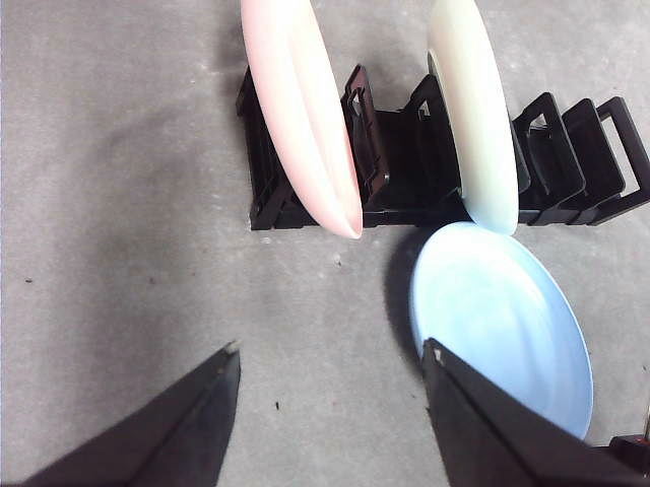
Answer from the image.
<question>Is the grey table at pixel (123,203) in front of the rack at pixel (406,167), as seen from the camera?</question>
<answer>yes</answer>
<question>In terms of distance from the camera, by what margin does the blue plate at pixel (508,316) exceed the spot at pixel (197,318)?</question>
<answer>~10.3cm</answer>
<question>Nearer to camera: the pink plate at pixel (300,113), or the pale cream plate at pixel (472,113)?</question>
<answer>the pink plate</answer>
